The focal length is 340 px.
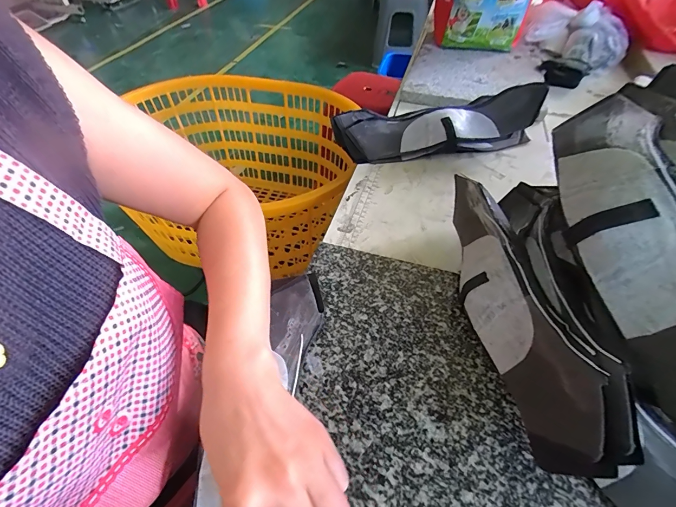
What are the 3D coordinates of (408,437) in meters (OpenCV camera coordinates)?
(0.060, 0.157, 0.291)

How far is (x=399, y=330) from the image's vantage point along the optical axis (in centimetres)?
35.4

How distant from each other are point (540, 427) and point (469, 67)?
0.863m

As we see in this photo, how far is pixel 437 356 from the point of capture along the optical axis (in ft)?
1.096

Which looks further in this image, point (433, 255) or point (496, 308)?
point (433, 255)

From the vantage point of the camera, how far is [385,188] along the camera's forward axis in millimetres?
527

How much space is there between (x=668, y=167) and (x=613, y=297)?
0.306 ft

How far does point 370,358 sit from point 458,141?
0.389 metres

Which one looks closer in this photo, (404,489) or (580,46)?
(404,489)

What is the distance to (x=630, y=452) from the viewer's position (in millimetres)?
210

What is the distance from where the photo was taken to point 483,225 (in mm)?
385

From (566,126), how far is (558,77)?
24.43 inches

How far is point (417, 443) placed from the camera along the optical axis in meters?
0.287

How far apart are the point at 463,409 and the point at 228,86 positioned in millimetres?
922

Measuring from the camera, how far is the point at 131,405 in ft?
0.816

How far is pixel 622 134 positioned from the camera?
0.271m

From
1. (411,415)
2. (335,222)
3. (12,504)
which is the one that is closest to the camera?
(12,504)

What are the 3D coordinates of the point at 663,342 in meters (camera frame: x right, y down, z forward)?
(0.220, 0.060, 0.230)

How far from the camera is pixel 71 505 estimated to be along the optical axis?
22.6 centimetres

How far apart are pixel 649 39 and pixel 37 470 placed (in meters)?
1.265

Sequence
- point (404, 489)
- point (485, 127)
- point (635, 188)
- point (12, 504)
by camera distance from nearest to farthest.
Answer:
point (12, 504) → point (635, 188) → point (404, 489) → point (485, 127)

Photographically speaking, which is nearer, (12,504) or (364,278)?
(12,504)

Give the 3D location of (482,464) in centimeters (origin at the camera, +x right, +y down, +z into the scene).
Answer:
(11.7, 17.1, 27.7)
